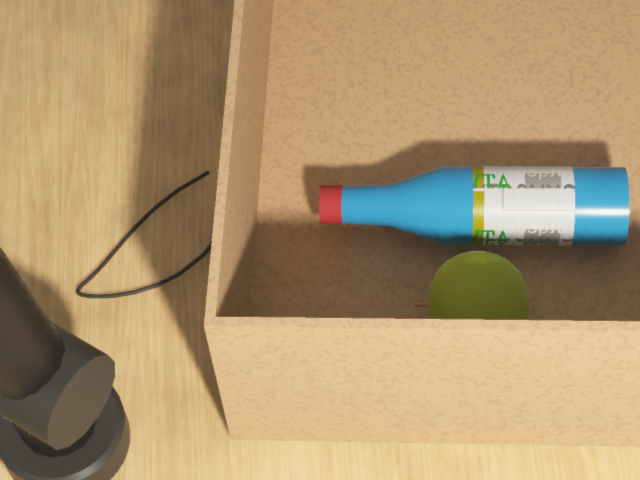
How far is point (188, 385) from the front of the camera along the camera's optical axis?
1131 millimetres

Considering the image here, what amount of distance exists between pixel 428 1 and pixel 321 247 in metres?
0.27

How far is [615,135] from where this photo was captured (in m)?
1.23

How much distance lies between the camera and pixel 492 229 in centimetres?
113.9

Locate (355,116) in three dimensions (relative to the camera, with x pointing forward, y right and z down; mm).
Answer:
(1252, 29, -102)

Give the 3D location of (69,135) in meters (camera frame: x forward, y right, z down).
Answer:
(1.261, -0.208, -0.087)

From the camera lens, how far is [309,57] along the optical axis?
128.8 cm

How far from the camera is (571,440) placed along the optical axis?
1.08 meters

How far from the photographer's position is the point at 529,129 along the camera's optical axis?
123.6cm

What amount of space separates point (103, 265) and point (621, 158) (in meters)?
0.42

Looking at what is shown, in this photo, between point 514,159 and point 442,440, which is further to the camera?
point 514,159

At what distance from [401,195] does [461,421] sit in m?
0.19

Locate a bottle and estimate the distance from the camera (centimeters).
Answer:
(493, 205), 113.3 centimeters

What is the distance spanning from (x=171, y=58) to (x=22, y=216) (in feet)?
0.63

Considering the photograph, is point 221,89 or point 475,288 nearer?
point 475,288

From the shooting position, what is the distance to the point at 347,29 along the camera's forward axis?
1.30 m

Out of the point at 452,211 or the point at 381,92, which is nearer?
the point at 452,211

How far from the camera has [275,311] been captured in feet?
3.80
